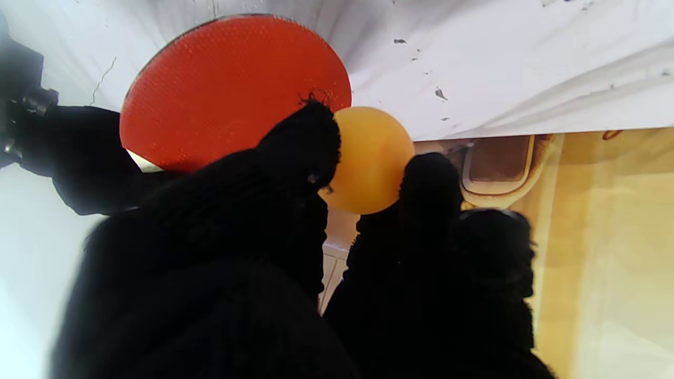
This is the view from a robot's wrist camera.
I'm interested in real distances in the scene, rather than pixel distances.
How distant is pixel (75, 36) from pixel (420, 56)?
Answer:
522 millimetres
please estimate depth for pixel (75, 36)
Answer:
438 millimetres
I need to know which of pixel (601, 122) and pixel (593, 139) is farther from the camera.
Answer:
Pixel (593, 139)
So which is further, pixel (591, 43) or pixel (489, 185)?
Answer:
Pixel (489, 185)
